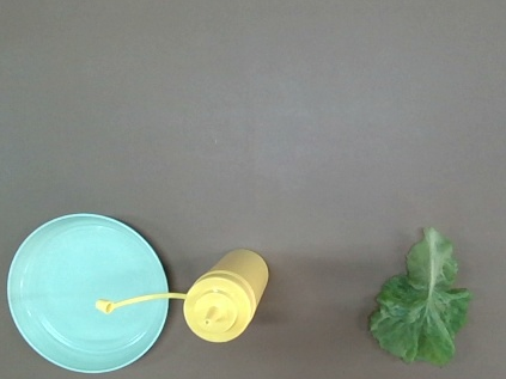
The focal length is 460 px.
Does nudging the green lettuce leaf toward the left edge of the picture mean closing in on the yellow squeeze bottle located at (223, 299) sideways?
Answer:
yes
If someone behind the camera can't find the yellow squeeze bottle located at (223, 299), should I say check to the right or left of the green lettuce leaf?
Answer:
left
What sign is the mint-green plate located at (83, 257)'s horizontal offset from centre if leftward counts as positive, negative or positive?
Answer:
positive
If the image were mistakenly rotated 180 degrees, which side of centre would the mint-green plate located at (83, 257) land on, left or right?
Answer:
right
